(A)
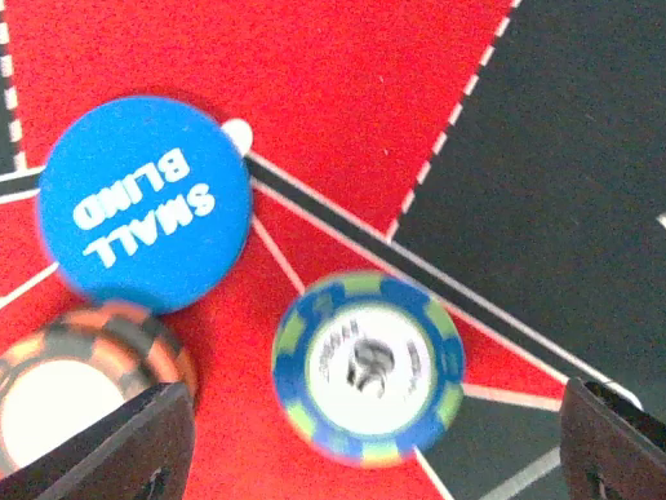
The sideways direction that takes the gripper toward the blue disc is left.
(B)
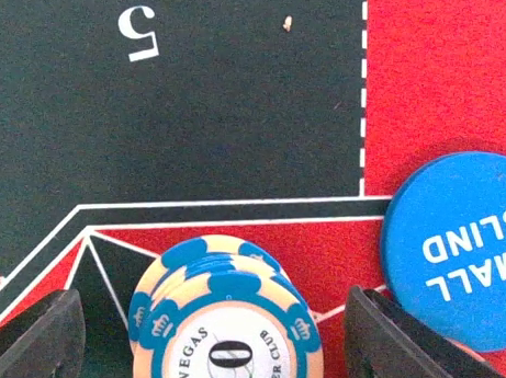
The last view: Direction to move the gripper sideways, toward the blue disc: right.
